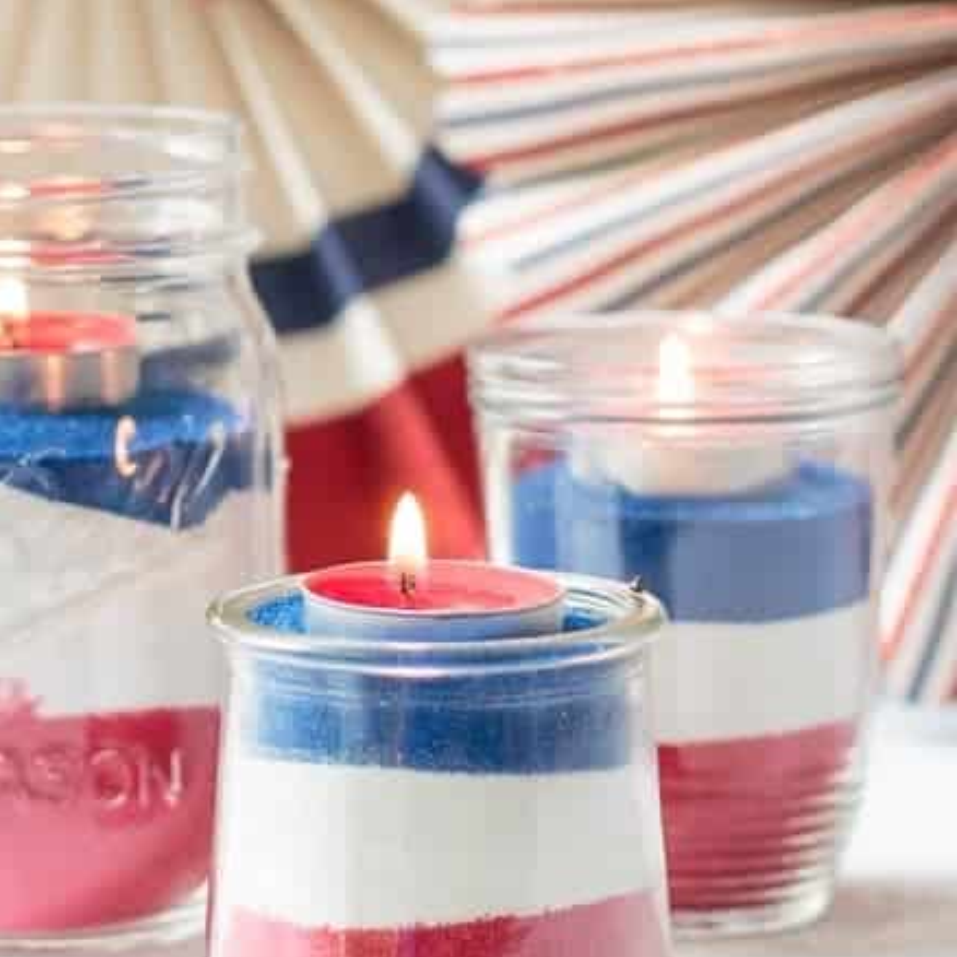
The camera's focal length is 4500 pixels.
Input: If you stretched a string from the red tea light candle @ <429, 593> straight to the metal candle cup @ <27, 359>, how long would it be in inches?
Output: 3.8
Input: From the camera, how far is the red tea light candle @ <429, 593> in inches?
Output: 26.9
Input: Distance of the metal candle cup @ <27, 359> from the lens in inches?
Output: 29.4
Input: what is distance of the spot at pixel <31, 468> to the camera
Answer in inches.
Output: 29.0
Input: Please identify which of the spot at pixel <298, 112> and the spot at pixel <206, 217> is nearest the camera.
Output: spot at pixel <206, 217>
